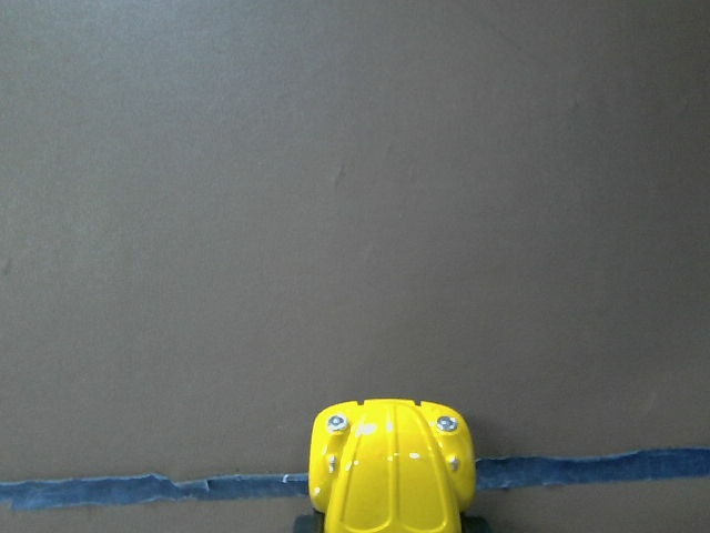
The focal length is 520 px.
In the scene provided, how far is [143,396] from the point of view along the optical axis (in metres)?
0.180

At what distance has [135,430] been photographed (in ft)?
0.583

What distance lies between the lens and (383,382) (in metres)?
0.179

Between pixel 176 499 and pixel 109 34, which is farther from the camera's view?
pixel 109 34

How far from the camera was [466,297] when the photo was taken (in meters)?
0.183

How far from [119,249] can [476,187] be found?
5.24 inches

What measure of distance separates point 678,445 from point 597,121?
118mm

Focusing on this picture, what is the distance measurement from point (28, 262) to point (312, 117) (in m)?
0.118

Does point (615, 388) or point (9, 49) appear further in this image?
point (9, 49)

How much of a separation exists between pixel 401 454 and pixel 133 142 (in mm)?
150

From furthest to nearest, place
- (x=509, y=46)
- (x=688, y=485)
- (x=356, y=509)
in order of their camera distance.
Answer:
(x=509, y=46) → (x=688, y=485) → (x=356, y=509)

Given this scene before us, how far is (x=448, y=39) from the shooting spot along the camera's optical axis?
201 mm

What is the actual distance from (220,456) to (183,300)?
2.20 inches

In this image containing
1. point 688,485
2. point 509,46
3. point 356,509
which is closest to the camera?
point 356,509

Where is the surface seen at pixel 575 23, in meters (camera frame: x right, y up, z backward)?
(0.086, 0.096, -0.201)

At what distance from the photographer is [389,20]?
20.3cm

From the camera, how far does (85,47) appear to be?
0.204 metres

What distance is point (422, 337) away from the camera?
0.181 m

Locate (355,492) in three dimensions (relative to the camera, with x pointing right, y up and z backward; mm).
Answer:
(0, -57, -131)

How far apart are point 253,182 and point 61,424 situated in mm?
108

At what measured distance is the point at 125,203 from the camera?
192mm

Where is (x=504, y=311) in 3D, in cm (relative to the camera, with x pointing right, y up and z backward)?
(5.2, -1.5, -18.2)

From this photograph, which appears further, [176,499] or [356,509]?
[176,499]
